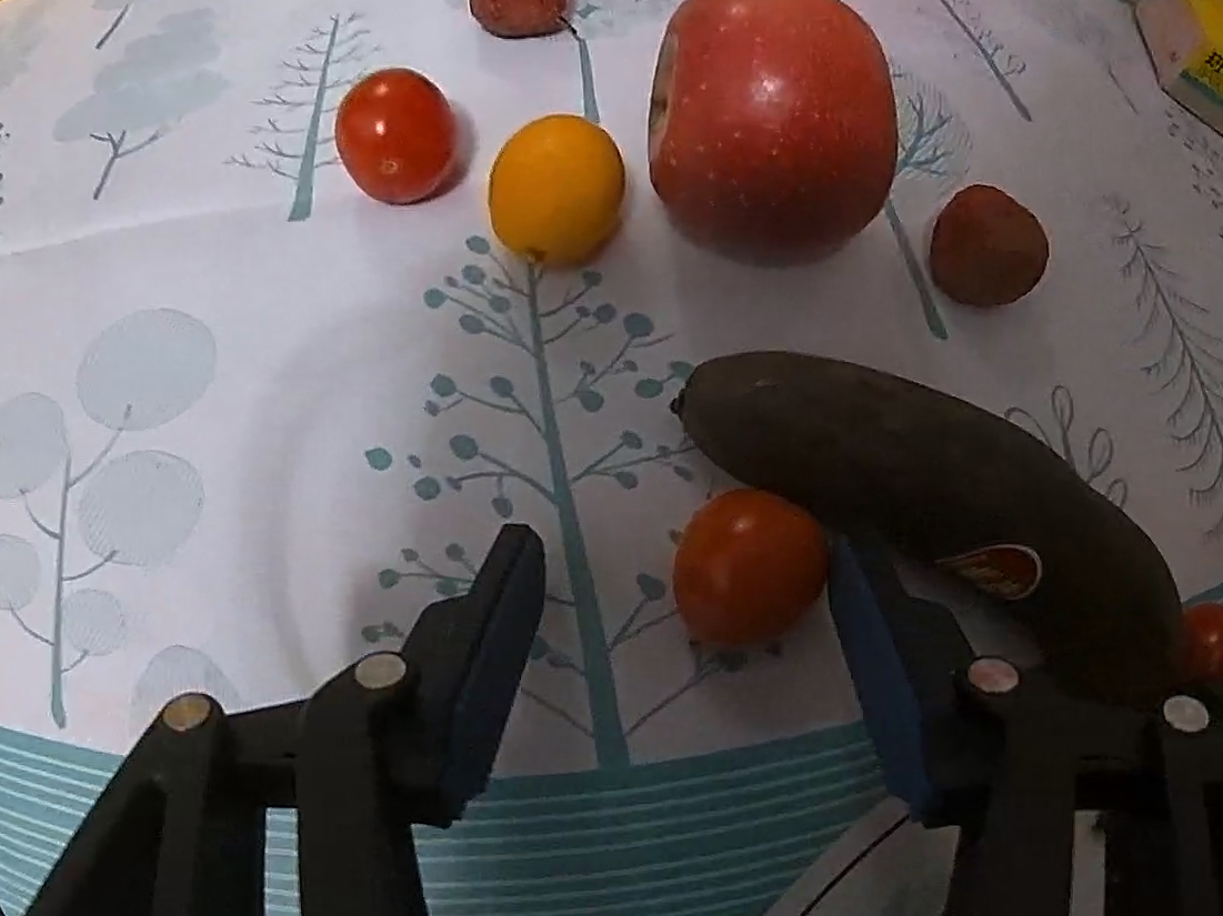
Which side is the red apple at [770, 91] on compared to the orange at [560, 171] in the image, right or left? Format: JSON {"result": "right"}
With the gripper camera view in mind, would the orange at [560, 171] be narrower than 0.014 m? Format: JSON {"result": false}
